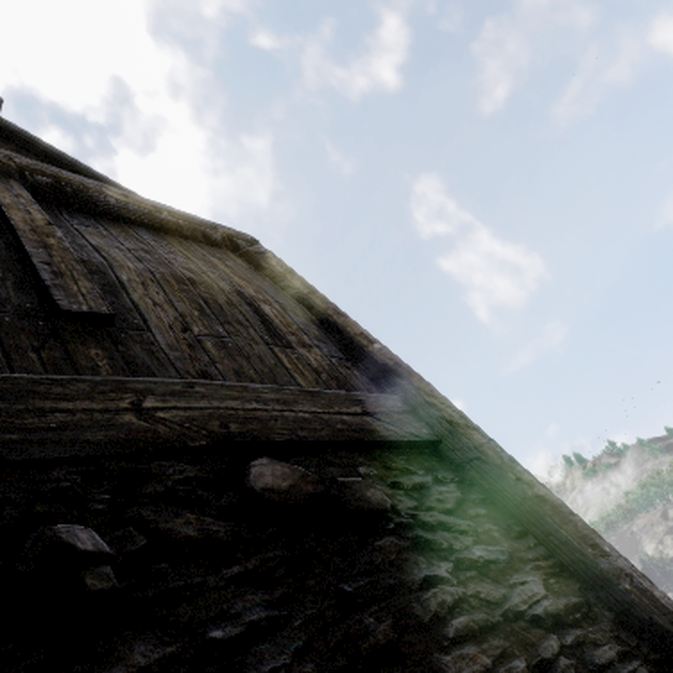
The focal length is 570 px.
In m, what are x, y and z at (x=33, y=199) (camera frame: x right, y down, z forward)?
(-1.78, -0.80, 3.37)

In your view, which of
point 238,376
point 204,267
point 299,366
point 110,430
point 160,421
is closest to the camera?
point 110,430

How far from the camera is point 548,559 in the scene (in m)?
2.84

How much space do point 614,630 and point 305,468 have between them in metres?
1.56

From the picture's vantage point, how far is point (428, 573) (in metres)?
2.29

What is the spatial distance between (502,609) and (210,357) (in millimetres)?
1766

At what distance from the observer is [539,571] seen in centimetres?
270

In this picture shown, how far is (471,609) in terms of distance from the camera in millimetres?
2227

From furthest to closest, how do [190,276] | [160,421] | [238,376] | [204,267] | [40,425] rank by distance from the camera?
[204,267], [190,276], [238,376], [160,421], [40,425]

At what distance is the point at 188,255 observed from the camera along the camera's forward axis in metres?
4.08

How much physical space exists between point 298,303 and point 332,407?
4.68 ft

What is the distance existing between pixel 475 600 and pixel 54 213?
10.7ft

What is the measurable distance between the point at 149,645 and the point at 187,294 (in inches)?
86.1

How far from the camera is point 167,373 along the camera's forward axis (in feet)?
8.62

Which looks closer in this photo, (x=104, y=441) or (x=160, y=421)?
(x=104, y=441)

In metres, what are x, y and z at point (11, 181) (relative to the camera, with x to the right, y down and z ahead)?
(-1.99, -0.95, 3.52)

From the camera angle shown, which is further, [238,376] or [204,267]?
[204,267]

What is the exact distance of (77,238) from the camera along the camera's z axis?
134 inches

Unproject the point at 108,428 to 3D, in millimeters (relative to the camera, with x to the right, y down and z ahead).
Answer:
(-820, 332, 2069)

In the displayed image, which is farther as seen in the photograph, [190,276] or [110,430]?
[190,276]

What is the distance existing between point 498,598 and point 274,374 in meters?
1.53

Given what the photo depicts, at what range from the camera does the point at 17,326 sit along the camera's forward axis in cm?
235

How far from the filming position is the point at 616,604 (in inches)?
107
